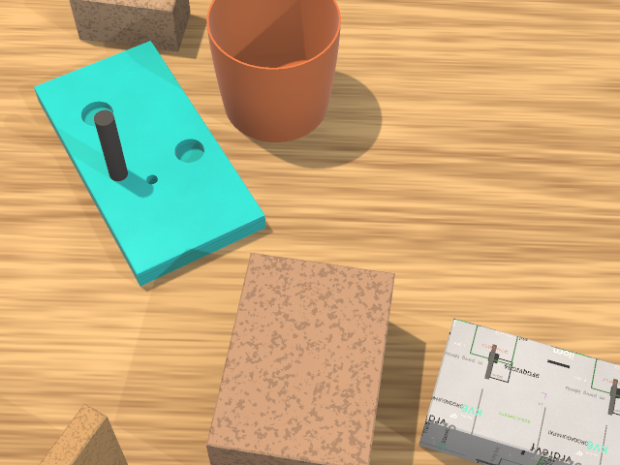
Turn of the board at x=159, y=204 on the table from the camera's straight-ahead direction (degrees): 30
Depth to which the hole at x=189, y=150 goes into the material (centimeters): 0.8
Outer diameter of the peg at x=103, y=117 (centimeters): 1.1
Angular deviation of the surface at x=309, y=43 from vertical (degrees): 5
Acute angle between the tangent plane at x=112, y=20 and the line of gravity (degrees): 0
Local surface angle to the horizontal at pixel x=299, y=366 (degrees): 0
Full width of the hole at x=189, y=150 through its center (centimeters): 1.7
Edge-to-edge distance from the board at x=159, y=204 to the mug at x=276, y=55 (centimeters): 1.6
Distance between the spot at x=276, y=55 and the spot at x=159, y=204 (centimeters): 13.3
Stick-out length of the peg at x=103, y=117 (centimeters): 5.0
